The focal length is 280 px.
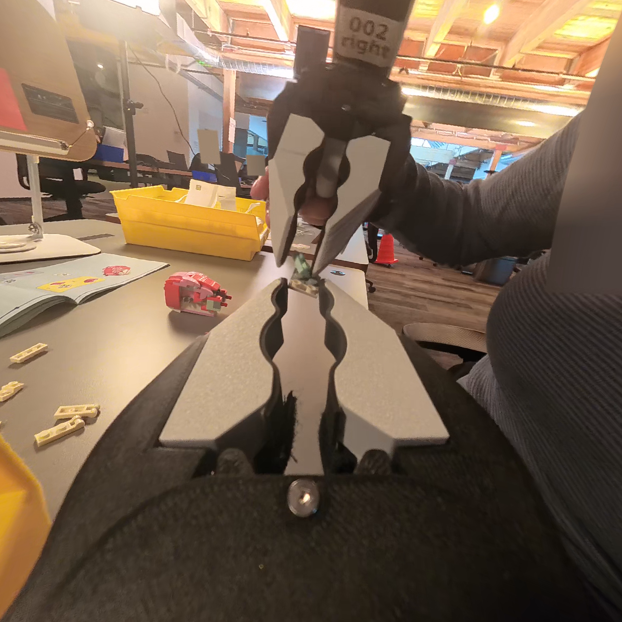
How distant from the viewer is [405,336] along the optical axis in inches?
3.75

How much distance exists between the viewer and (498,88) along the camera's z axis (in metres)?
4.77

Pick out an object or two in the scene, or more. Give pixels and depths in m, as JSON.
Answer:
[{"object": "grey table", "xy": [120, 336], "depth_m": 0.278}, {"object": "small tan plate", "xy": [304, 287], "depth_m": 0.143}]

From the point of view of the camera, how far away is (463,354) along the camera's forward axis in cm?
53.3

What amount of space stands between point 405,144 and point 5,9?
2.117ft

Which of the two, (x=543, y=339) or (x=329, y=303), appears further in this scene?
(x=543, y=339)

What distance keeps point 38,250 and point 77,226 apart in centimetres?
24.5

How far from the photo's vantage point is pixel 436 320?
91.40 inches

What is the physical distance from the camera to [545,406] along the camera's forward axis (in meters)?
0.19

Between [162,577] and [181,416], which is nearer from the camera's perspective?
[162,577]

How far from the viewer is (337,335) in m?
0.10

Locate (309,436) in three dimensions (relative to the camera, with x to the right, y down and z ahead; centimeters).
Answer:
(-0.1, 9.2, 20.5)

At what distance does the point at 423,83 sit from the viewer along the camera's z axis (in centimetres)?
486.1

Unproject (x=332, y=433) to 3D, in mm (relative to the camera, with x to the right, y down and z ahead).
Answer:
(16, 92, 210)

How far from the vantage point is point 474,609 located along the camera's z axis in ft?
0.13

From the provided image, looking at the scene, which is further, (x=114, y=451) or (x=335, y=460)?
(x=335, y=460)

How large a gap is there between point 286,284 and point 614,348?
0.18m

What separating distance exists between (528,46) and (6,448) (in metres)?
6.18
